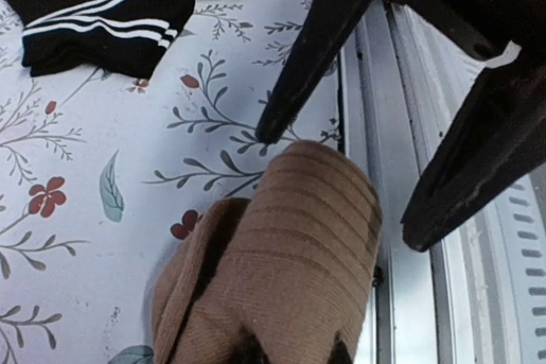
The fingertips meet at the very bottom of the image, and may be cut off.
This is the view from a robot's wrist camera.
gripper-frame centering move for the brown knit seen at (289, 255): 2mm to the left, then 31mm up.
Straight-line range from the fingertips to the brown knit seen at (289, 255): 32mm.
